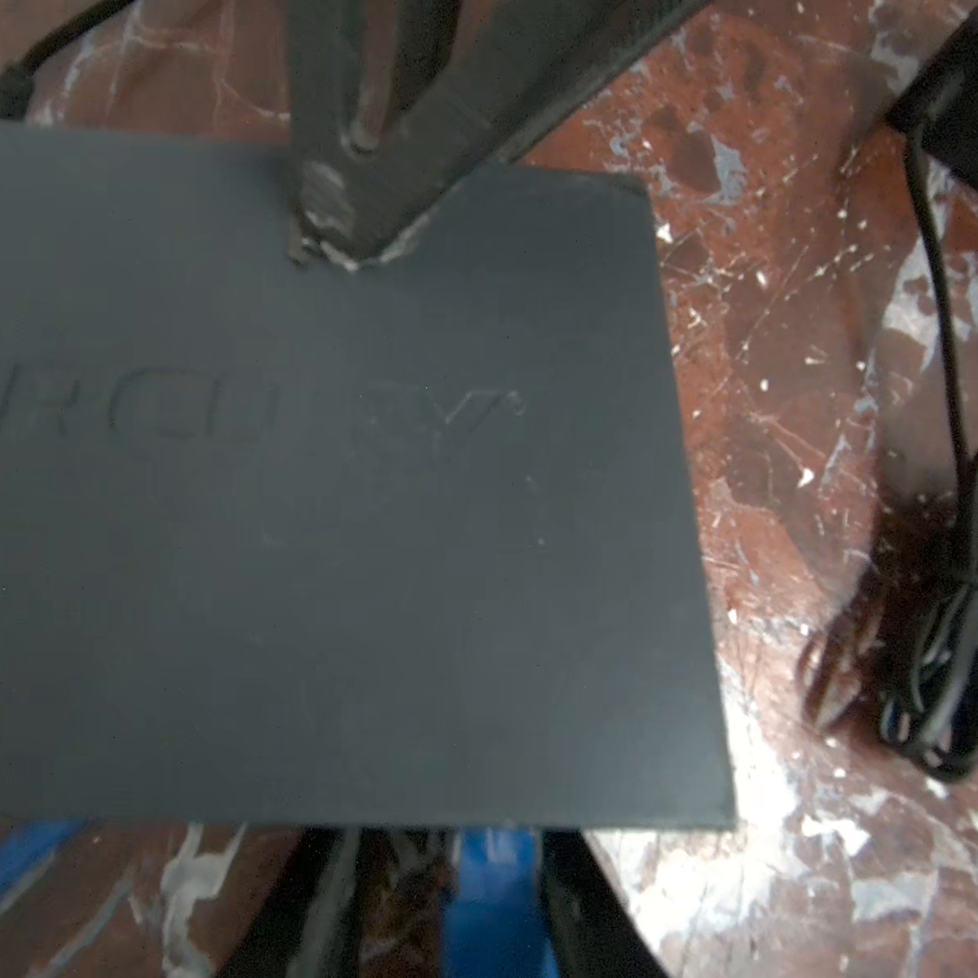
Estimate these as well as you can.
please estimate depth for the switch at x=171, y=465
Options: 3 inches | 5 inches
3 inches
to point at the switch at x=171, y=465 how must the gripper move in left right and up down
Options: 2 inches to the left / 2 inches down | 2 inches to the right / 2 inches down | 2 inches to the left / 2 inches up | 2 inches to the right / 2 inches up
2 inches to the left / 2 inches up
